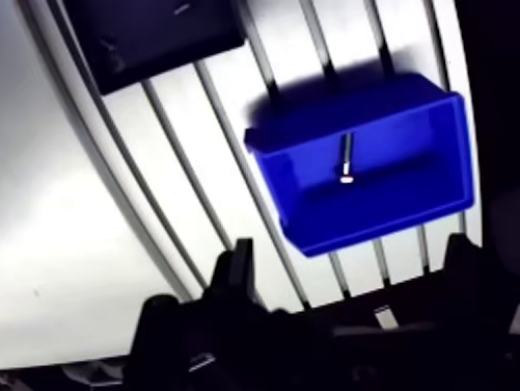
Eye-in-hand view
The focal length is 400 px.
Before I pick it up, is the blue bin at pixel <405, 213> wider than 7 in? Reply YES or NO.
NO.
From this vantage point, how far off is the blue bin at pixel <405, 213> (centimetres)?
About 32.3 cm.
